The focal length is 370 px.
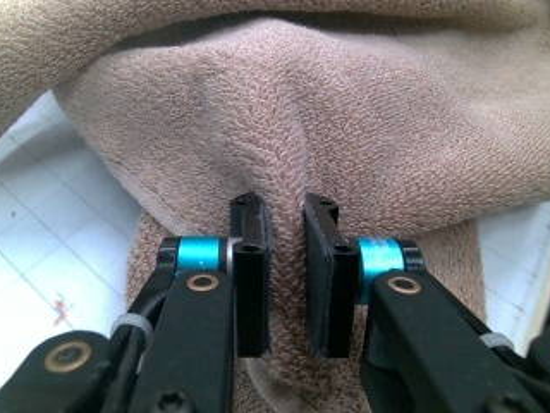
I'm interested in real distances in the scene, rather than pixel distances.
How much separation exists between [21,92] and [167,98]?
0.055m

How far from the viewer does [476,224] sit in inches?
6.95

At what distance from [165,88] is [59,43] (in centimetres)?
4.0

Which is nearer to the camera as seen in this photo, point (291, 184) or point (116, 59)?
point (291, 184)

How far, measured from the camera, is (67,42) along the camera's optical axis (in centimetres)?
12.5

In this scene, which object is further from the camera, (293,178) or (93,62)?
(93,62)

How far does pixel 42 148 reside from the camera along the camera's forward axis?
0.585 feet

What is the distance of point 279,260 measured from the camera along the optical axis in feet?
0.326

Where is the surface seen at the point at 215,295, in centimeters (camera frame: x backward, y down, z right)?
(-6.6, 1.6, -1.1)

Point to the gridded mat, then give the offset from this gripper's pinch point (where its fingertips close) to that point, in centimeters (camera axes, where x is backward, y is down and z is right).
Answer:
(9, 257), offset (-3.2, 1.4, -11.1)

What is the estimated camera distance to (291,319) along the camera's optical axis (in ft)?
0.324

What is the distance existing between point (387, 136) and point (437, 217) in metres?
0.035

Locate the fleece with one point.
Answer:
[308,129]

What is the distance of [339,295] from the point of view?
3.16 inches

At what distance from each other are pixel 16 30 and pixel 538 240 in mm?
227

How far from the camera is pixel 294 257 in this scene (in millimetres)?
99

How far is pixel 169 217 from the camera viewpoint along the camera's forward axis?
12.5cm

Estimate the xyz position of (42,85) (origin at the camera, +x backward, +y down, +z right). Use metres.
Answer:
(-0.132, -0.045, -0.087)

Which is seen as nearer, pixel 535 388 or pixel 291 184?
pixel 535 388
